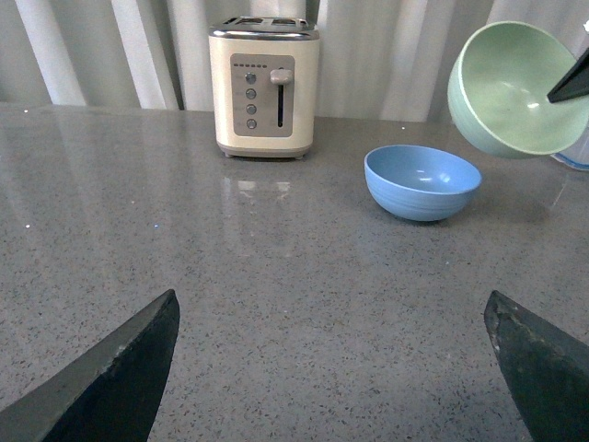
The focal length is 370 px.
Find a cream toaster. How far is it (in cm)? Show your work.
Pixel: (264, 87)
Opposite edges: (213, 86), (316, 88)
Size in pixels = sqrt((316 - 213)^2 + (88 - 86)^2) = 103 px
True size: about 14.2 cm
Distance = focal length * true size / size in pixels = 370 * 14.2 / 103 = 51.0 cm
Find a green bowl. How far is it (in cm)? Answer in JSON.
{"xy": [511, 87], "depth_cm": 40.3}
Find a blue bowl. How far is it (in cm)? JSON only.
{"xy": [422, 180], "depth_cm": 48.5}
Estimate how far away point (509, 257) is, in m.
0.383
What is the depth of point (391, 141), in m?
0.674
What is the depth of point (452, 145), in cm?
67.2
